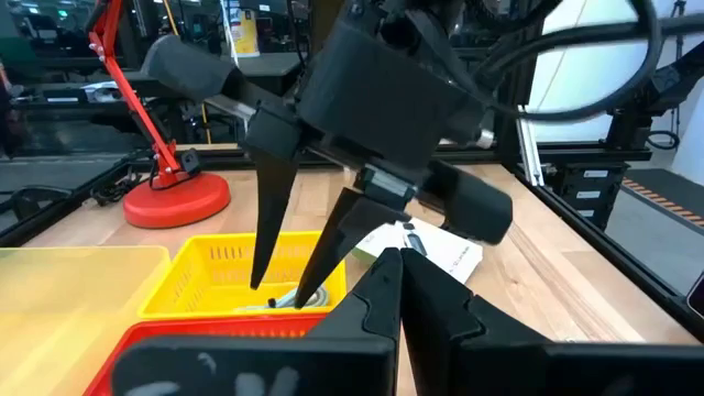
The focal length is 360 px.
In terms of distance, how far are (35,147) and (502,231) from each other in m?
4.26

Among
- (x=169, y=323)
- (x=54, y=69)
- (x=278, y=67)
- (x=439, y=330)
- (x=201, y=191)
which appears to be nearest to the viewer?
(x=439, y=330)

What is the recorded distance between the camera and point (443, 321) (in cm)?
6.3

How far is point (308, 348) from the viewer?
0.115ft

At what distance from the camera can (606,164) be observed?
0.68m

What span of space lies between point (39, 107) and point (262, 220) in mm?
2315

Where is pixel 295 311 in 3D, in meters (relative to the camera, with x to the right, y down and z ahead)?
(-0.043, 0.079, 0.257)

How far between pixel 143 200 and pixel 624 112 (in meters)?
0.84

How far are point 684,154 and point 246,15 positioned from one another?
3081mm

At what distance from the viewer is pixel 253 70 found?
959 mm

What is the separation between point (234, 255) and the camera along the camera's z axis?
1.172 feet

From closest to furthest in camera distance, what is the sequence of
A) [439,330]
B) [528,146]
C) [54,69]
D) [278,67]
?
[439,330], [528,146], [278,67], [54,69]

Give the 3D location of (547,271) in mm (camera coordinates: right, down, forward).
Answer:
(209, 75, 386)

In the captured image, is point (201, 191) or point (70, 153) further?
point (70, 153)

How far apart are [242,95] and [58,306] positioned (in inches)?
12.34

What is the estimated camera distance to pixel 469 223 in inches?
7.04

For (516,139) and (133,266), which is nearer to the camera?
(133,266)

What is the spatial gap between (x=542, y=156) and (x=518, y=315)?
0.46m

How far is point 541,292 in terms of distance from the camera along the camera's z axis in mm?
356

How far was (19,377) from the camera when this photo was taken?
0.27 meters

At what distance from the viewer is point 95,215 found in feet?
1.70

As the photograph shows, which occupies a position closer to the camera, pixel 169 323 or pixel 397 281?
pixel 397 281

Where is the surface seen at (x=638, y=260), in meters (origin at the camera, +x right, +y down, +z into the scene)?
(0.319, 0.066, 0.397)
